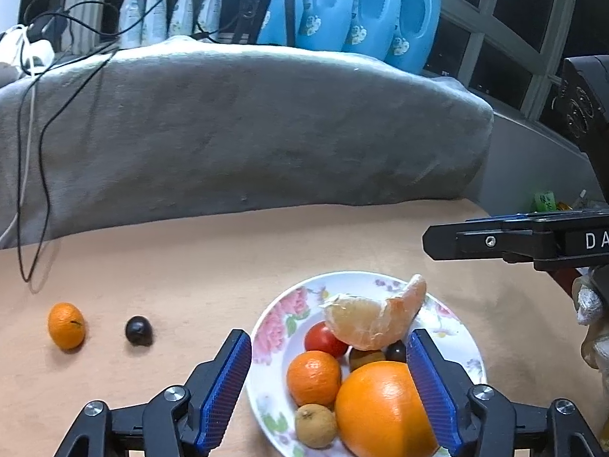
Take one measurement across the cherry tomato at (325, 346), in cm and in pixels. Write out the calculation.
Real size ≈ 3.1 cm
Edge pixels: (308, 330), (339, 360)
Size in pixels = sqrt((339 - 308)^2 + (360 - 330)^2) = 43 px
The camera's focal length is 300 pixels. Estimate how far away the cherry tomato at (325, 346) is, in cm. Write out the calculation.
Distance from the camera = focal length * real size / size in pixels = 300 * 3.1 / 43 = 21.6 cm
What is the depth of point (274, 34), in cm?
39.6
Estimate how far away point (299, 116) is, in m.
0.289
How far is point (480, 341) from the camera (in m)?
0.259
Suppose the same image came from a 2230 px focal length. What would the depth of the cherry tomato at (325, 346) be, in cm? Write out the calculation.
Distance from the camera = focal length * real size / size in pixels = 2230 * 3.1 / 43 = 160.8 cm
